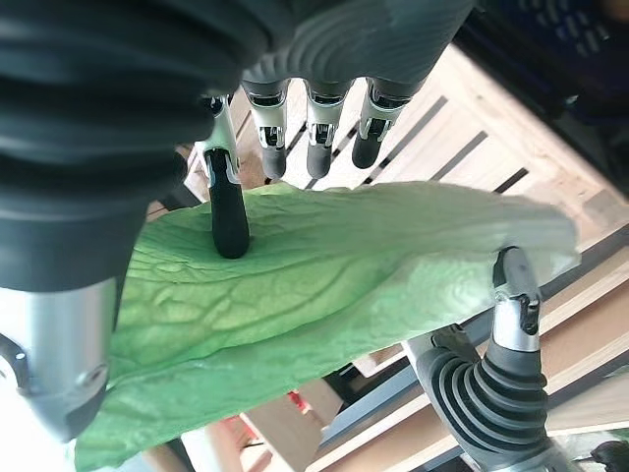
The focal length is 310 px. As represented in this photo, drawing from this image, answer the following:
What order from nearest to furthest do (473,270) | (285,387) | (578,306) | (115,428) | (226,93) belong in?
1. (226,93)
2. (115,428)
3. (285,387)
4. (473,270)
5. (578,306)

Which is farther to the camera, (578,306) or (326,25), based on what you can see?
(578,306)

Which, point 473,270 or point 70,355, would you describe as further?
point 473,270

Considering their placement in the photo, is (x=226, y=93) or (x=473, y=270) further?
(x=473, y=270)

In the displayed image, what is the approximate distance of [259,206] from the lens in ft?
0.51

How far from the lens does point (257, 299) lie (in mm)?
120

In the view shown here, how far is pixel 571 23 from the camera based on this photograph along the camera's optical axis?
398mm

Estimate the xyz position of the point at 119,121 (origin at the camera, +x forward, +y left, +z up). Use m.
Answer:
(0.045, 0.025, 0.019)

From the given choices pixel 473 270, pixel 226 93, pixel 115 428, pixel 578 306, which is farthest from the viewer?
pixel 578 306

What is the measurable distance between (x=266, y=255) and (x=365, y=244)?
4.4 centimetres

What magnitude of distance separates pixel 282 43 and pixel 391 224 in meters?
0.11

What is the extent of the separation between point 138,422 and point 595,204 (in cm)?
45.7

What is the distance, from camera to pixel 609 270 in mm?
369

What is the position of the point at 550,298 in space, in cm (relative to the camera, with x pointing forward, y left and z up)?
(40.4, -32.6, -6.0)

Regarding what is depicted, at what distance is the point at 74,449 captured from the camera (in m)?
0.10

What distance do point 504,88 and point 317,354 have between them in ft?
1.24

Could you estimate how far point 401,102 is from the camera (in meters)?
0.13

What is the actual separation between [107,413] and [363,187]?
0.498 feet

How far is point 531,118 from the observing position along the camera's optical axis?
0.34 metres

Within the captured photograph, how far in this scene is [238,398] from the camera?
0.382 ft

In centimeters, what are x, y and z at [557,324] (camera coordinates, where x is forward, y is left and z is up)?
(40.4, -33.5, -9.3)

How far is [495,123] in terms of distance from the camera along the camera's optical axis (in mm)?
388

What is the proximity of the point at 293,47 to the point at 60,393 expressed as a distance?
0.09 meters
